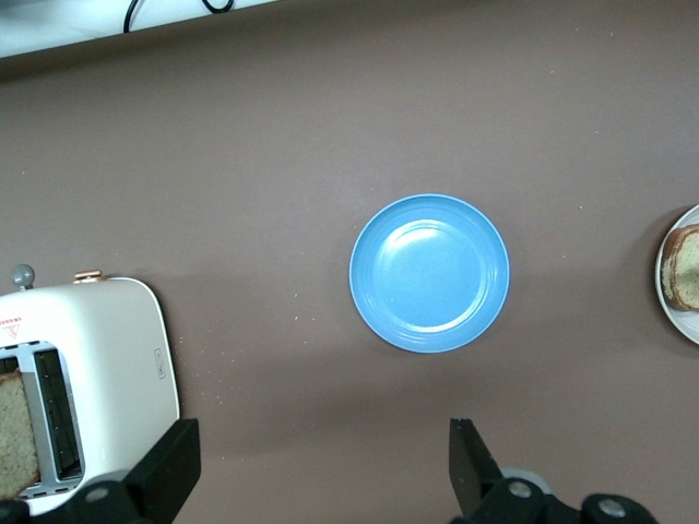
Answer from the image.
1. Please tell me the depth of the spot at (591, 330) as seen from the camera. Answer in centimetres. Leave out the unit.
54.4
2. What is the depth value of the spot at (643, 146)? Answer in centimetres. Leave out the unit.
53.6
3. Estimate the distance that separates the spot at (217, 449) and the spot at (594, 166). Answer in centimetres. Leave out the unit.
62.0
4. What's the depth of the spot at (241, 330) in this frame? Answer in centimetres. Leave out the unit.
56.3
